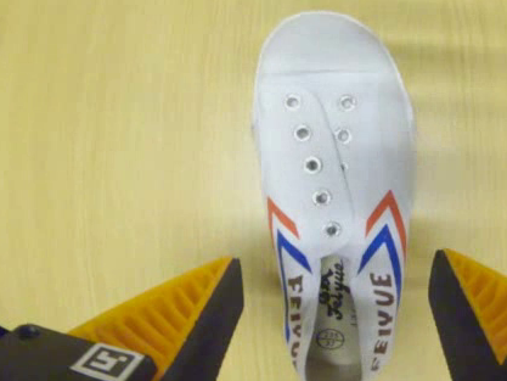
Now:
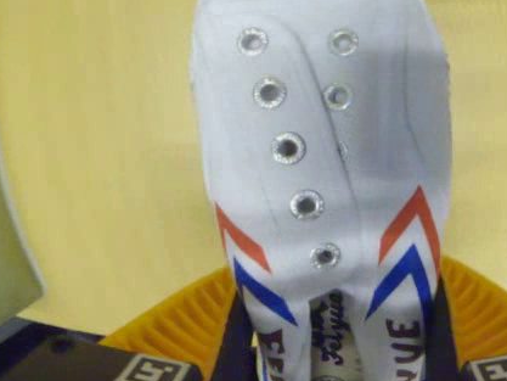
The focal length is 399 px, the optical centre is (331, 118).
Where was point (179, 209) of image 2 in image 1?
[108, 243]
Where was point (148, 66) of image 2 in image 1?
[112, 102]
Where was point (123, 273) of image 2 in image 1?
[50, 288]
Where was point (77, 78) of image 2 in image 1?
[52, 100]
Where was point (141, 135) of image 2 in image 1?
[91, 166]
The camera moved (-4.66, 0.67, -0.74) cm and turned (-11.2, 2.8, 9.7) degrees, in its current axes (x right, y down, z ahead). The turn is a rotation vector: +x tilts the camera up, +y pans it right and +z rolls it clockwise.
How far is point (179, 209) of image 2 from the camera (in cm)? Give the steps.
Match in image 1: (108, 243)
Lens distortion: too large to triangulate
Depth by eye ≈ 24.6 cm
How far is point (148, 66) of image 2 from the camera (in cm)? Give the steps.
Match in image 1: (112, 102)
Lens distortion: too large to triangulate
Depth by eye ≈ 24.5 cm
